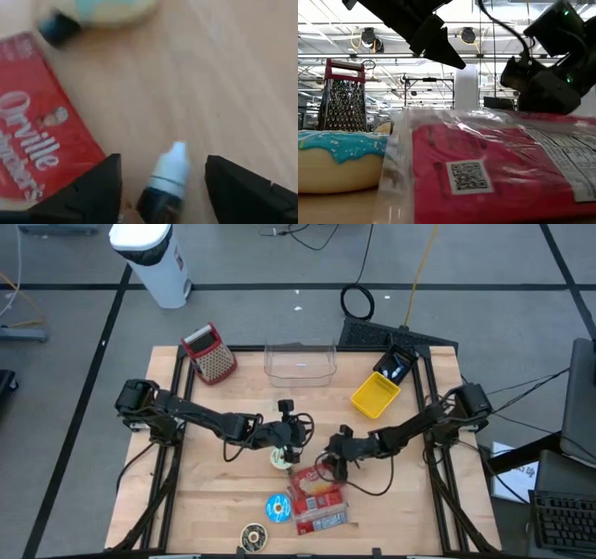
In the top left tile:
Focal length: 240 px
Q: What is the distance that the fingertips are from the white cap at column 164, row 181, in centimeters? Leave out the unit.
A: 0.9
